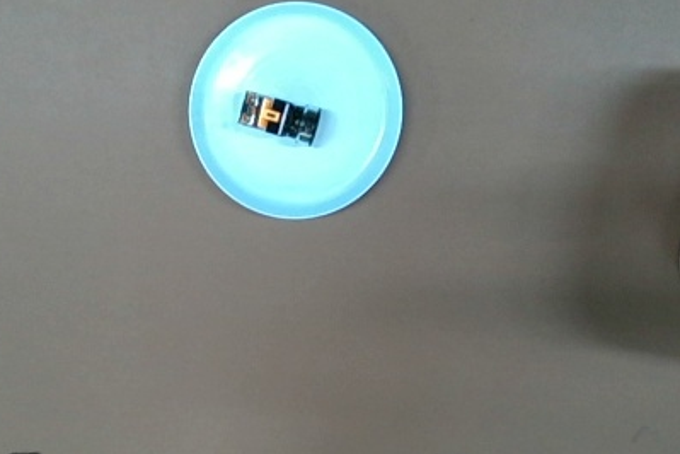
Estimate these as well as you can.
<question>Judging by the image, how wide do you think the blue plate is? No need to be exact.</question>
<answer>~184 mm</answer>
